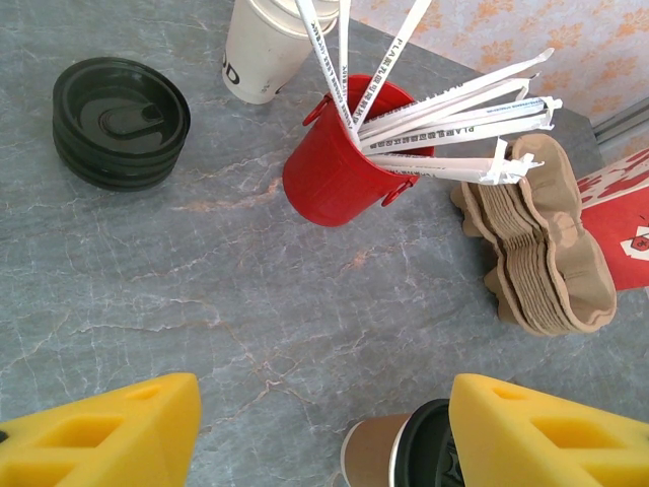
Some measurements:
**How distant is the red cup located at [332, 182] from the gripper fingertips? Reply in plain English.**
Straight-line range from the fingertips to the red cup located at [332, 182]: 0.261m.

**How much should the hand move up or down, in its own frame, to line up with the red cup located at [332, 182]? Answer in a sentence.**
The up/down move of the end effector in its own frame that lines it up with the red cup located at [332, 182] is 0.028m down.

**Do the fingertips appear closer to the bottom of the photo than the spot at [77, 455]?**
No.

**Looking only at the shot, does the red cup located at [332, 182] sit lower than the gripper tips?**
No.

